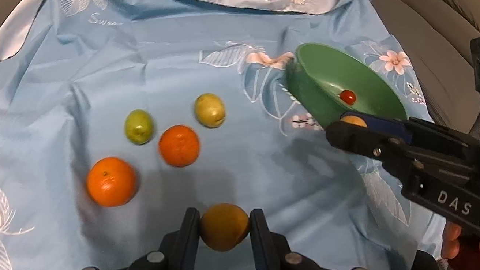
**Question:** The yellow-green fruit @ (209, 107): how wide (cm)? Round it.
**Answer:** 4 centimeters.

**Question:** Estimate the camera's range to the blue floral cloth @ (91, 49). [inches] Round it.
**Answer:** 12 inches.

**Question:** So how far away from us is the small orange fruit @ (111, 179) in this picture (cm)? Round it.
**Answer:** 17 centimeters.

